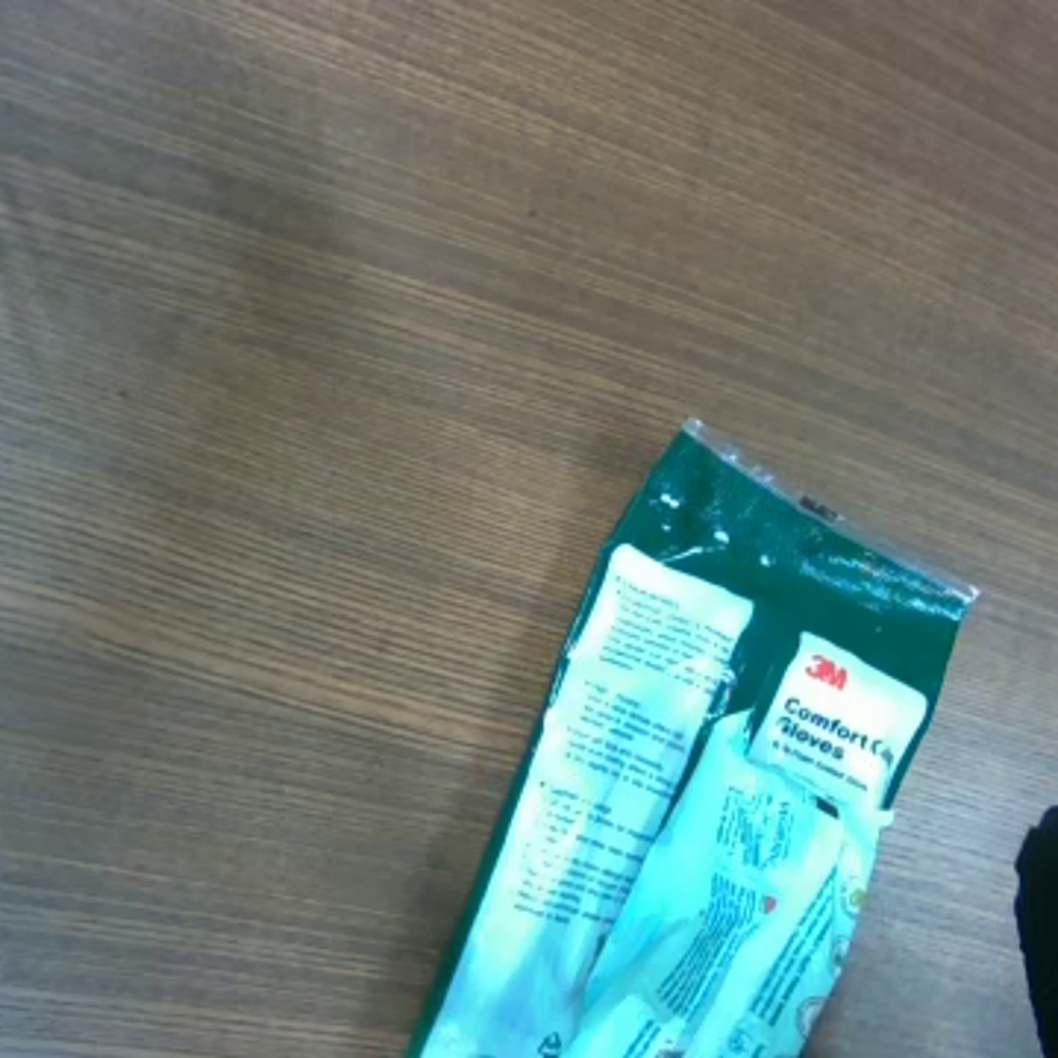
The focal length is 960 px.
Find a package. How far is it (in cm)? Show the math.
Pixel: (659, 915)
Opposite edges: (538, 732), (870, 859)
Apparent size = sqrt((870 - 538)**2 + (859 - 732)**2) = 355 px
Physical size ~ 11.2 cm
Distance = focal length * physical size / apparent size = 960 * 11.2 / 355 = 30.3 cm
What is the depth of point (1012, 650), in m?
0.357
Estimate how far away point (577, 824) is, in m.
0.290
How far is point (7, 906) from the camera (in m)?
0.090
